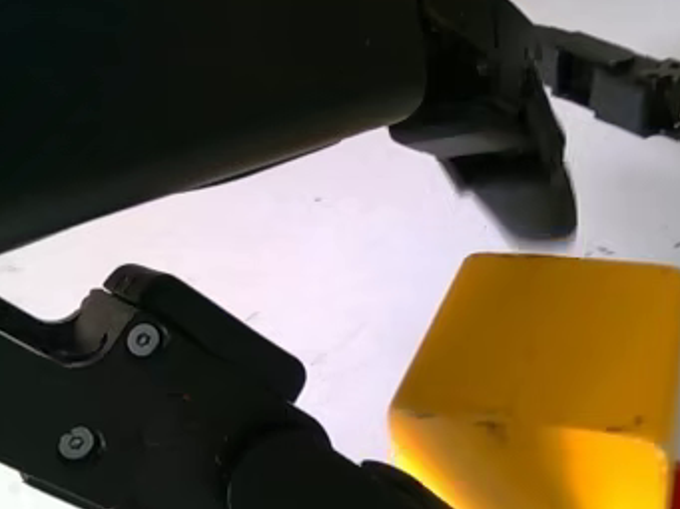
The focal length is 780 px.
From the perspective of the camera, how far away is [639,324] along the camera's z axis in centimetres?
13.6

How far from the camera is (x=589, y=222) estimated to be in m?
0.321

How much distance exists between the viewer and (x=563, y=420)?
0.399 feet

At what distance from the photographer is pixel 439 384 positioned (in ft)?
0.442

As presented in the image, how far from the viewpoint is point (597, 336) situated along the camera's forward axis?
0.444ft

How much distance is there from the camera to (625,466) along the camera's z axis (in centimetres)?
12.0
